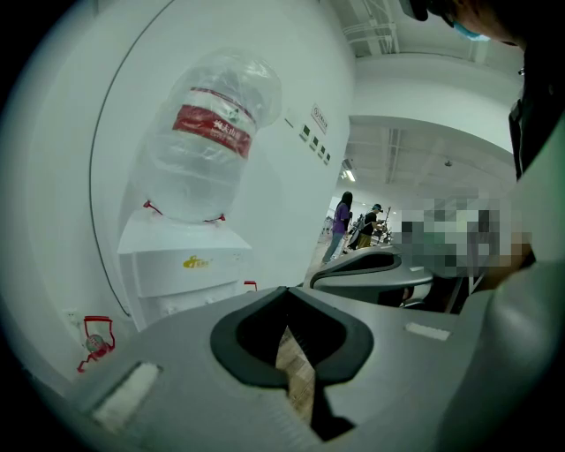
Q1. From the camera's point of view, which is nearer: point (297, 111) or point (294, 209)? Tell me briefly.
A1. Weighing point (297, 111) against point (294, 209) for camera distance, the nearer is point (297, 111).

Q2. I'd like the distance from the camera to point (373, 146). Tell me briefly.
A2. The distance between the lens and point (373, 146) is 320.9 cm.

Q3. Looking at this photo, what's the depth of point (187, 240)? Tell me briefly.
A3. Looking through the camera, point (187, 240) is about 23.7 cm away.

Q4. Depth check: which is nearer the camera, point (167, 247) or point (329, 252)? Tell me briefly.
A4. Measured from the camera, the closer of point (167, 247) and point (329, 252) is point (167, 247).

Q5. How far does the camera sit from point (184, 179)? Tell me briefly.
A5. Point (184, 179) appears at a camera distance of 21.4 cm.

